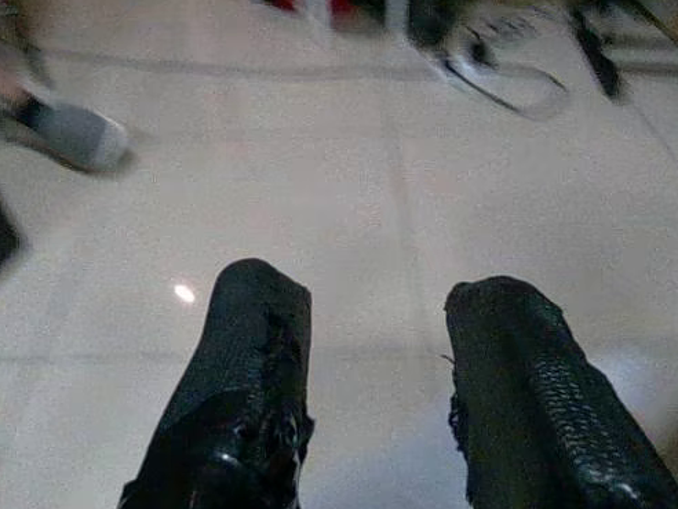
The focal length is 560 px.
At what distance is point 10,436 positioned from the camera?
0.75 metres

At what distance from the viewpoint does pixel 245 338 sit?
0.232ft

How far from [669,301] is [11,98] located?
1.20 meters

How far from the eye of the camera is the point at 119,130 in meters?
1.08

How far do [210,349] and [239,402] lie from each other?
1.1 centimetres

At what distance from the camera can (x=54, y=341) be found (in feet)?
2.77

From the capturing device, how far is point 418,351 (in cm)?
79.8

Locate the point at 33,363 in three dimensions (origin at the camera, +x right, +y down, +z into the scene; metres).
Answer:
(-0.448, 0.160, 0.822)

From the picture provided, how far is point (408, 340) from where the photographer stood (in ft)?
2.67

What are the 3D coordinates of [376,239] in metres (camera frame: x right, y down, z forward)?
(0.064, -0.026, 0.944)

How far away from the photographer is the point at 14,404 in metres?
0.78

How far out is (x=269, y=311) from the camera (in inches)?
3.04

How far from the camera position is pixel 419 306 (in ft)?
2.79

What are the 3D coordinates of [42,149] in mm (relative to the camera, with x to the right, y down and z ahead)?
(-614, -217, 1150)
